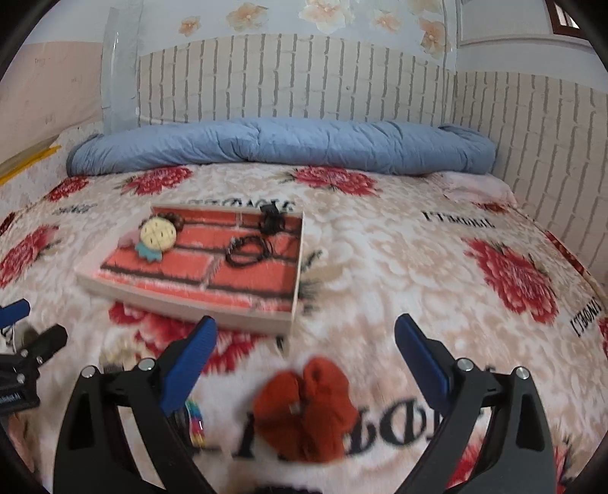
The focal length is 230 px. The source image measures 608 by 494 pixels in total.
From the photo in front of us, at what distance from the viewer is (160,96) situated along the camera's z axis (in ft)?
2.959

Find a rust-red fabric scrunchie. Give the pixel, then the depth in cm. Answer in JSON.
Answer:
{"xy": [307, 410], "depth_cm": 12.8}

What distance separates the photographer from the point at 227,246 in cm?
36.0

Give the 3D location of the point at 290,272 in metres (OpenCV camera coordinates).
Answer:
(-0.020, 0.032, 0.323)

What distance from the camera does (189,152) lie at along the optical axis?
0.722m

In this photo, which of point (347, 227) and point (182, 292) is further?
point (347, 227)

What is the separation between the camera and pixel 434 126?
1.085 metres

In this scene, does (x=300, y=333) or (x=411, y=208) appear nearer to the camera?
(x=300, y=333)

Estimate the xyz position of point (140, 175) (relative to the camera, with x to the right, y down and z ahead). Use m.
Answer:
(-0.611, -0.275, 0.682)

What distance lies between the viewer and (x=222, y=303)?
0.263 m

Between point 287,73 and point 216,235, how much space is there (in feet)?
3.323

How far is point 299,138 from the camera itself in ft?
2.481

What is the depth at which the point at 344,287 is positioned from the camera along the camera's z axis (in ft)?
0.995

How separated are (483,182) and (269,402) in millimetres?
990

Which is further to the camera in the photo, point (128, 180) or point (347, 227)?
point (128, 180)

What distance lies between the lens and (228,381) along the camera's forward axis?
0.612 feet

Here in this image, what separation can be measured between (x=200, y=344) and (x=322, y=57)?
4.211ft

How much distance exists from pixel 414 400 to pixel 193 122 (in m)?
1.286
